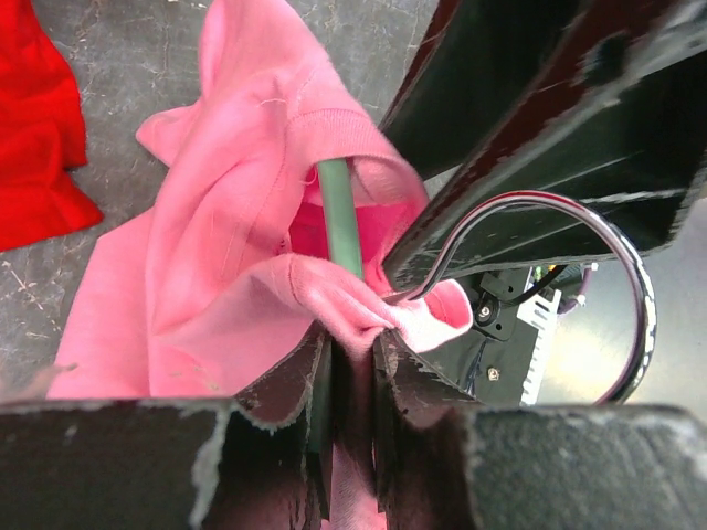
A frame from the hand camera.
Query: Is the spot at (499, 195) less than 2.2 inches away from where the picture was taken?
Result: Nope
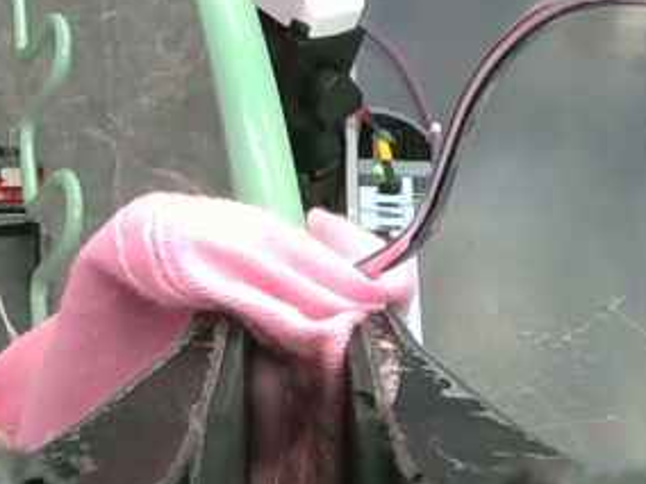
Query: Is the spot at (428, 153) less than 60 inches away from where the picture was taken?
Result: Yep
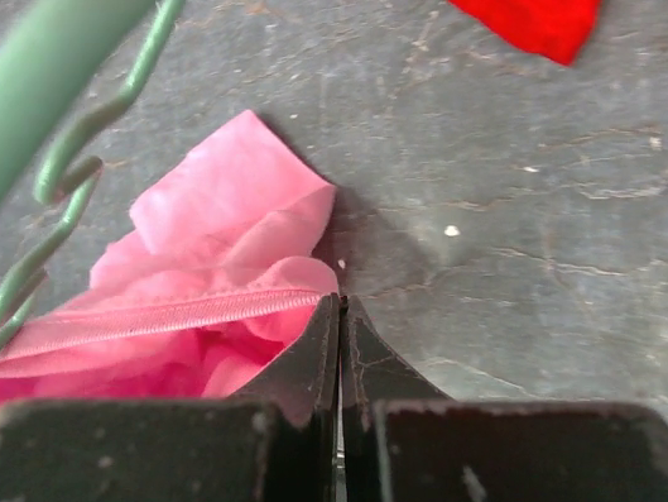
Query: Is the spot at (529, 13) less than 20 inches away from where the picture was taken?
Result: Yep
